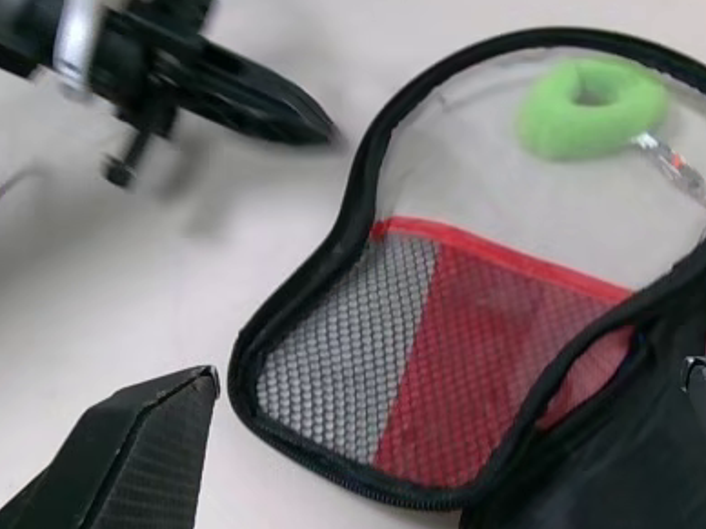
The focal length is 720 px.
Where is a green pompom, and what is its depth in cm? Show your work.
Pixel: (584, 111)
Edge pixels: (521, 109), (665, 109)
Span in the image = 665 - 521 = 144 px
Actual span ≈ 6.7 cm
Distance from the camera = focal length × actual span / span in the image = 720 × 6.7 / 144 = 33.5 cm
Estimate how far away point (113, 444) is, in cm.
7.4
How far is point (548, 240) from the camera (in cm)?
30.7
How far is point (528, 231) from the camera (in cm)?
31.0
